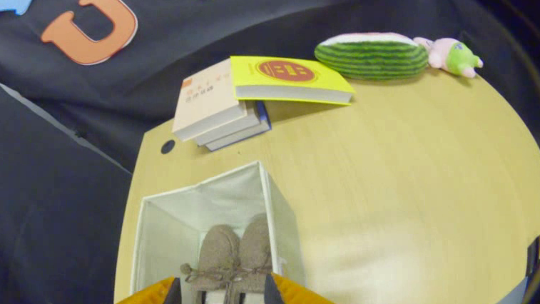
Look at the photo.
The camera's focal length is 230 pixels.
- the yellow book at x=290, y=78 → the open storage box at x=157, y=225 length: 41.8 cm.
- the bench at x=399, y=190 distance from lens: 35.3 cm.
- lens-to-open storage box at x=157, y=225 distance: 30.2 cm.
- depth to point x=418, y=171: 36.3 cm.
- point x=65, y=97 depth beyond the yellow book at x=290, y=78: 12.6 cm.
- point x=170, y=55 depth (from camera): 64.8 cm.
- camera-to-point x=207, y=149 distance: 59.0 cm.
